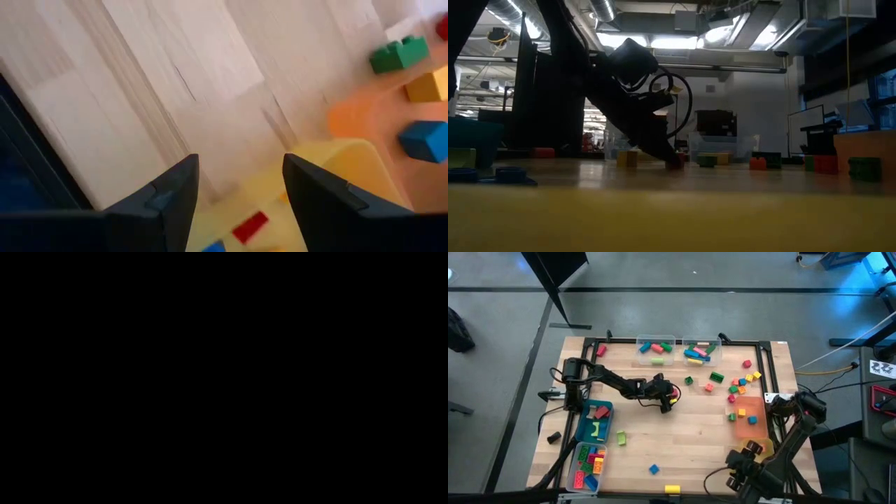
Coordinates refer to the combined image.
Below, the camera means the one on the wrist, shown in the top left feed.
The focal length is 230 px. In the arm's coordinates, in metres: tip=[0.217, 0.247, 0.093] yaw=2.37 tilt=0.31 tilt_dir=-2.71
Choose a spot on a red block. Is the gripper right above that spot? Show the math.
Red block: pixel (250, 225)
Spot straight below the gripper: (222, 138)
Offset right in the image ≈ 0.022 m
Offset up in the image ≈ -0.072 m
Image right, in the arm's axes = (cos(yaw), sin(yaw)) = (cos(2.37), sin(2.37)) = (-0.717, 0.697)
Image up, in the arm's axes = (-sin(yaw), cos(yaw)) = (-0.697, -0.717)
Move = offset right · image right + offset up · image up = 0.022 · (-0.717, 0.697) + (-0.072) · (-0.697, -0.717) = (0.034, 0.067) m
Goal = tip + move = (0.217, 0.247) + (0.034, 0.067) = (0.251, 0.314) m
Length of the move = √(0.034² + 0.067²) = 0.075 m
Lined up (within 0.02 m)? 0.075 ≥ 0.02, so no
